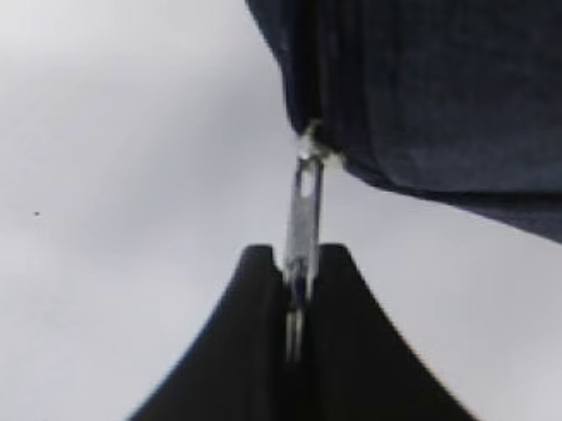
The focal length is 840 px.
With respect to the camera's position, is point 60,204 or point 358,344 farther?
point 60,204

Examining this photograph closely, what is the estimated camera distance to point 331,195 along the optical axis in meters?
0.241

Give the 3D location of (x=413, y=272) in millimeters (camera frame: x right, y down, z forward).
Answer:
(36, 17, 230)

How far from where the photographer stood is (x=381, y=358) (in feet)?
0.291

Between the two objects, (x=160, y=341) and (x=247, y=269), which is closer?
(x=247, y=269)

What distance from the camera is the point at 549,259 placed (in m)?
0.218

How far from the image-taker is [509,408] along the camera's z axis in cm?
21.7

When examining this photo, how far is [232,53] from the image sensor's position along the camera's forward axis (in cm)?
25.8

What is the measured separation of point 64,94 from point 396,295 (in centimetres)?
12.8

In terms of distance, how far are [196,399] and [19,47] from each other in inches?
9.15

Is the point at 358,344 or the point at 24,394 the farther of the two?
the point at 24,394

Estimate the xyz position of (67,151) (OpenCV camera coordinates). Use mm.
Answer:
(-69, -19, 274)

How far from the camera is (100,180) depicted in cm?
26.8

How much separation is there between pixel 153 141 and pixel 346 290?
0.171 m

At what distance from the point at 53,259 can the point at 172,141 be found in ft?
0.174

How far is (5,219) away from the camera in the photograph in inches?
10.95

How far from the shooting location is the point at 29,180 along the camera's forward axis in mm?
277

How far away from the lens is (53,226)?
27.1cm

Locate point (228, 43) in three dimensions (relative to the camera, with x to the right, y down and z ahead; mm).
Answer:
(-16, -52, 258)

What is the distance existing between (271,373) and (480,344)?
0.476 ft

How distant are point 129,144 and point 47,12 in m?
0.060
